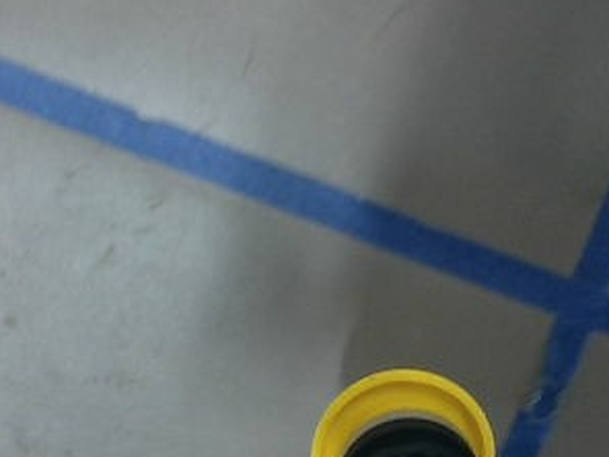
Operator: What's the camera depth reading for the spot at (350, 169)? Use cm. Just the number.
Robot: 27.6
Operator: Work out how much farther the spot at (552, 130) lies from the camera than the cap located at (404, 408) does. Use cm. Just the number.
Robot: 6.4
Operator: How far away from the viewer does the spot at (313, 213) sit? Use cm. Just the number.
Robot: 27.7
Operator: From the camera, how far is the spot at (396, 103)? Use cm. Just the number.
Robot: 27.4
